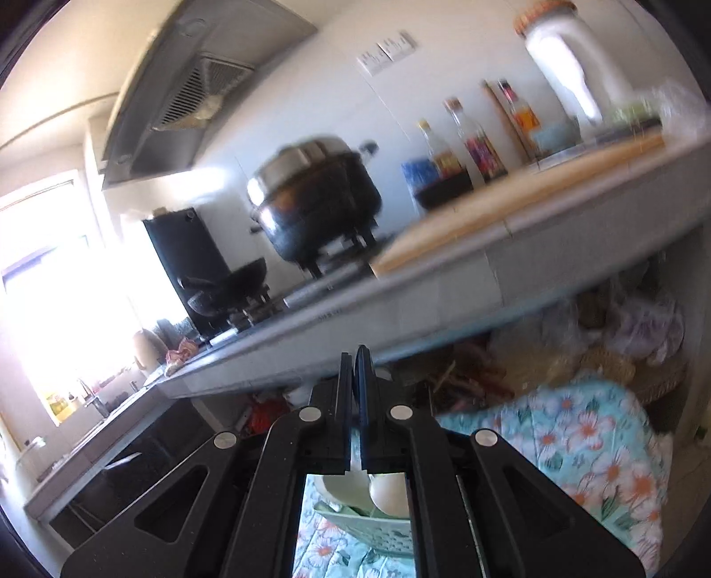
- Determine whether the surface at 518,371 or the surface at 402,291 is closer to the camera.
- the surface at 402,291
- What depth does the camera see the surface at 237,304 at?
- approx. 772 millimetres
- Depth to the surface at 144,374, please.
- approx. 1182 millimetres
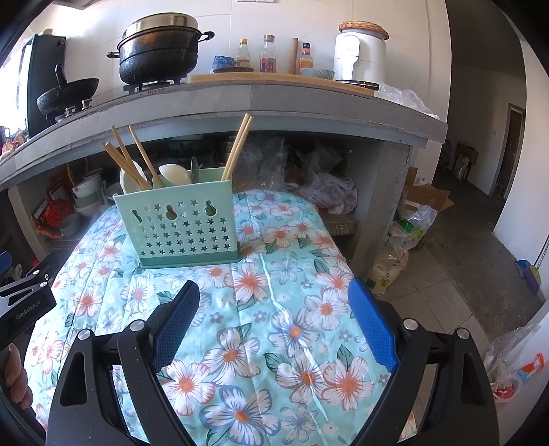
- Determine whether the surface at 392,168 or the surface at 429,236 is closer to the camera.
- the surface at 392,168
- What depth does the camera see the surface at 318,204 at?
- approx. 717 millimetres
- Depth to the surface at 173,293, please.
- approx. 271 millimetres
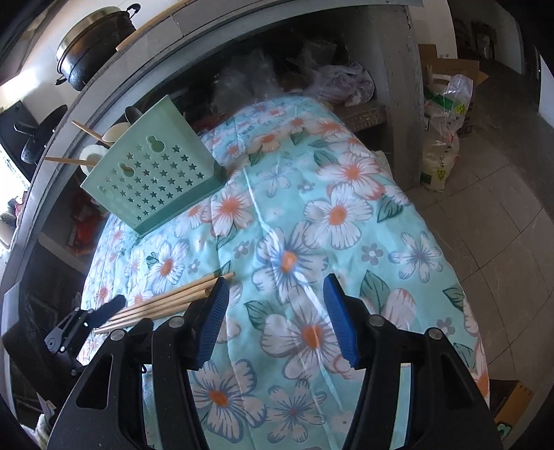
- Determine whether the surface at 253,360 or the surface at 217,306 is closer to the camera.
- the surface at 217,306
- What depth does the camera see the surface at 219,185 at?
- approx. 268 millimetres
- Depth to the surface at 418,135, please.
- approx. 518 millimetres
